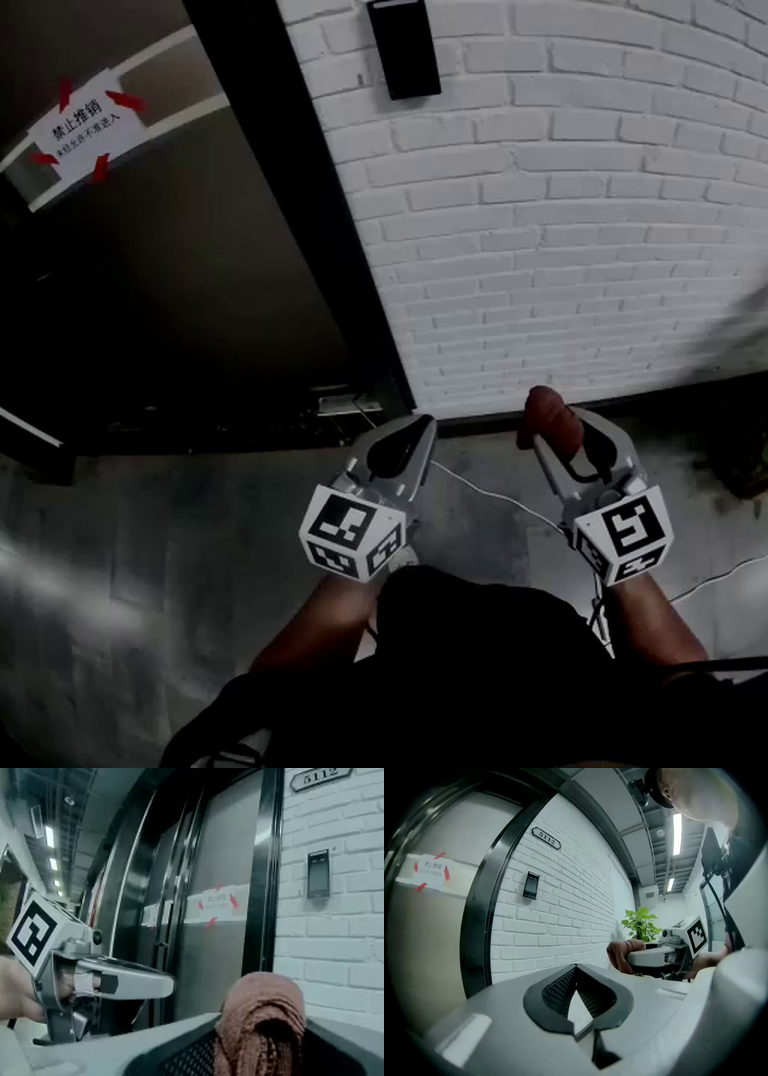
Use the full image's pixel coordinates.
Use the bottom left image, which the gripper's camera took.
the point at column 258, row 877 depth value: 23.3 inches.
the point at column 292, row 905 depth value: 20.0 inches.
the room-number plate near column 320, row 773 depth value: 18.7 inches.
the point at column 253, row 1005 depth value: 3.0 inches.
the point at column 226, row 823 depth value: 48.3 inches.
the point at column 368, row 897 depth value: 12.4 inches.
